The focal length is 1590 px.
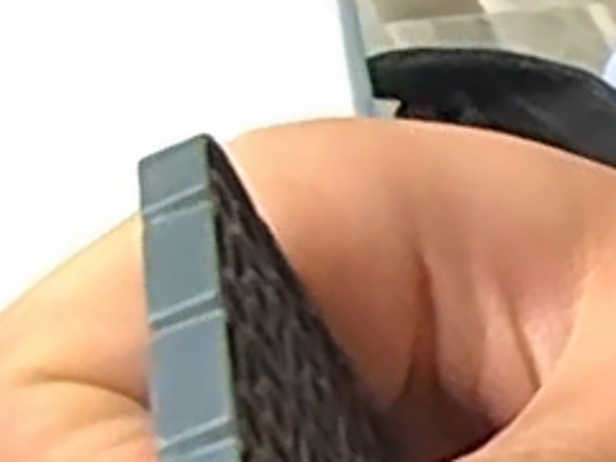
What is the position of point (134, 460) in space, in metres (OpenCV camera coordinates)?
(-0.014, 0.019, 0.128)

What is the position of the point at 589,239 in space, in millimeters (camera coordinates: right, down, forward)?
(28, 1, 163)

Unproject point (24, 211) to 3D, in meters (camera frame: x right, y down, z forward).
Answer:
(-0.088, -0.006, 0.486)

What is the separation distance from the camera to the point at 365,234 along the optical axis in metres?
0.15

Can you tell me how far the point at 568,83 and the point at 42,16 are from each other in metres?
0.30

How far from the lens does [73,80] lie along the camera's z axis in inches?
17.18

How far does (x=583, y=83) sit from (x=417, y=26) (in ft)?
2.92

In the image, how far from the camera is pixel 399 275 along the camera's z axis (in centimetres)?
15.2

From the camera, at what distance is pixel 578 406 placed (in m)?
0.14

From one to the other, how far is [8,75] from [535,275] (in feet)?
0.98

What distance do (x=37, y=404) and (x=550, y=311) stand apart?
0.182 ft

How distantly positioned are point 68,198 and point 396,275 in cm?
34.1

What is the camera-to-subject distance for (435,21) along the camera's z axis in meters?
1.55

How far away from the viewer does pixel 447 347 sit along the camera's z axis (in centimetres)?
15.6

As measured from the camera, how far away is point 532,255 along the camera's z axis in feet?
0.53

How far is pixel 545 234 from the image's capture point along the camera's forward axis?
0.528 ft

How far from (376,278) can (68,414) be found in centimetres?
3.6

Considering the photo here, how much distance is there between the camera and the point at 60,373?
132 millimetres
